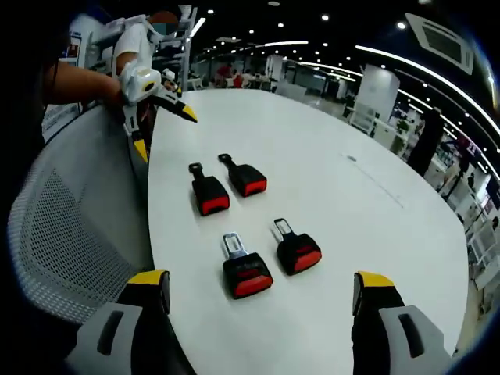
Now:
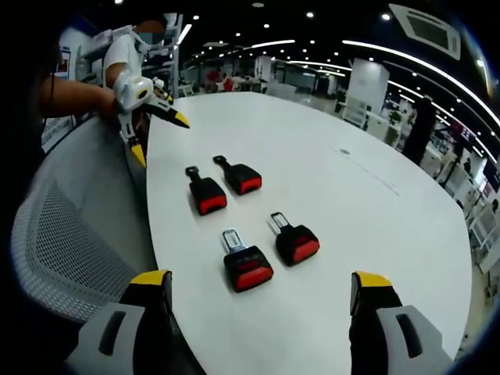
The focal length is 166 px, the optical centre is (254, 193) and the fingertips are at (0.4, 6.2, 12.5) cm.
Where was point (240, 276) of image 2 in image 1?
[239, 283]
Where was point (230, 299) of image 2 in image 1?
[227, 306]
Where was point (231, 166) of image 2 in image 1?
[236, 166]
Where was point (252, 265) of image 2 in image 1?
[252, 272]
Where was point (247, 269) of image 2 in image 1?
[246, 276]
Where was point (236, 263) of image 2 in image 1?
[235, 270]
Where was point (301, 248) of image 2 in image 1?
[303, 257]
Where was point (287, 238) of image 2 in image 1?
[289, 247]
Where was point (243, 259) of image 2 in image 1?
[242, 266]
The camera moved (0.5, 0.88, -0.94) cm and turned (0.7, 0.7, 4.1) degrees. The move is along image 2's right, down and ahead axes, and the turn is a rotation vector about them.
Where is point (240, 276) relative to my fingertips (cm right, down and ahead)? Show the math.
In image 1: (239, 283)
Lens distortion: too large to triangulate
Depth by eye ~ 17.6 cm
Right of the camera ~ -1.7 cm
Down from the camera ~ 9.7 cm
Offset = (right, down, depth) - fingertips = (-1.7, 9.7, 17.6) - (0.4, 6.2, 12.5) = (-2.1, 3.5, 5.1) cm
Between the fingers? no
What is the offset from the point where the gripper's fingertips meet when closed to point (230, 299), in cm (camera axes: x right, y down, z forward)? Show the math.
In image 1: (227, 306)
Lens distortion: too large to triangulate
Depth by eye ~ 17.2 cm
Right of the camera ~ -3.0 cm
Down from the camera ~ 13.1 cm
Offset = (right, down, depth) - fingertips = (-3.0, 13.1, 17.2) - (0.4, 6.2, 12.5) = (-3.4, 6.9, 4.7) cm
Between the fingers? no
